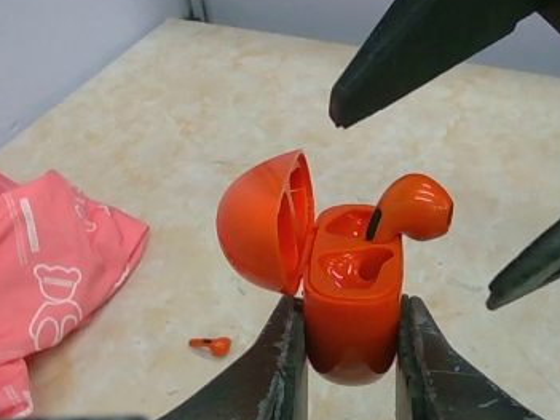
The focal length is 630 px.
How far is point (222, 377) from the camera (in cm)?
9.6
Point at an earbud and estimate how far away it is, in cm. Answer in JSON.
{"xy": [417, 206], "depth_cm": 13.5}
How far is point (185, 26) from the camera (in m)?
0.863
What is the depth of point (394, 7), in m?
0.150
